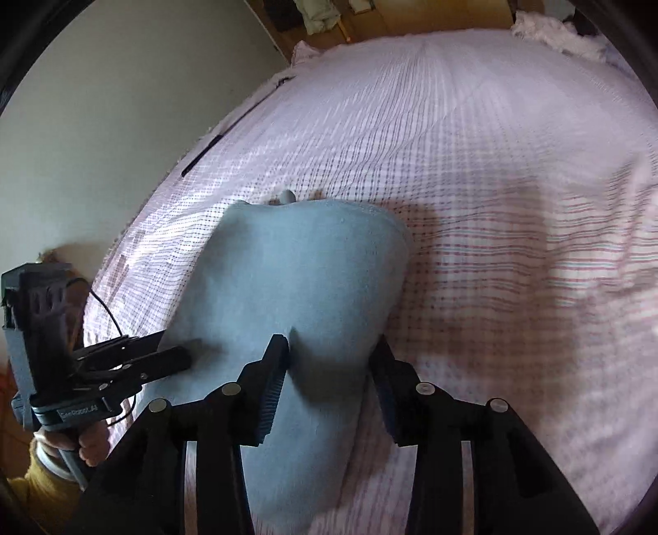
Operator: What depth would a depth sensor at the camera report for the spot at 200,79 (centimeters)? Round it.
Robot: 151 cm
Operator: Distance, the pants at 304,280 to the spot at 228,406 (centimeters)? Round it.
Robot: 8 cm
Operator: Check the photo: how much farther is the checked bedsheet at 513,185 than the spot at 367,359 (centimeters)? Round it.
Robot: 4 cm
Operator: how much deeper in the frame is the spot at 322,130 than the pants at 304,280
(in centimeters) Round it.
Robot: 19 cm
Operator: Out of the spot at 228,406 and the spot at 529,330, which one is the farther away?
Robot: the spot at 529,330
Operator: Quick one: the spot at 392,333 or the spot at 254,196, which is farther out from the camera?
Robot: the spot at 254,196
